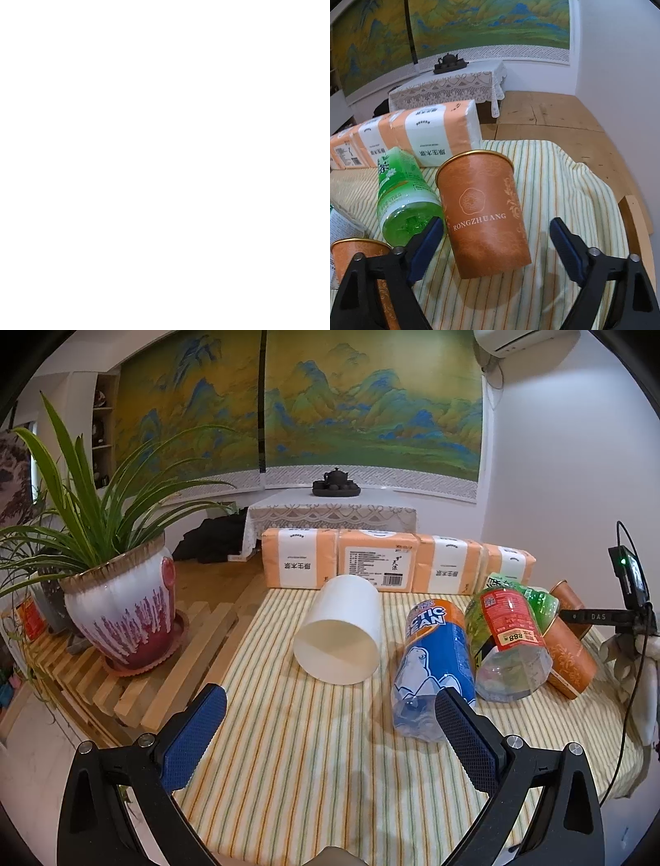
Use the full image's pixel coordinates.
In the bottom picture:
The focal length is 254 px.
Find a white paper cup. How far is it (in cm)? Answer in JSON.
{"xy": [341, 631], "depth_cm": 20.4}
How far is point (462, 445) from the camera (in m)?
1.278
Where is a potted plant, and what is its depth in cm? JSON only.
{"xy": [124, 611], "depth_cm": 19.5}
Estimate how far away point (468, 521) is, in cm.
157.3
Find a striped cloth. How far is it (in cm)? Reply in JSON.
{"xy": [309, 742], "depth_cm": 18.2}
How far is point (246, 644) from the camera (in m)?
0.279
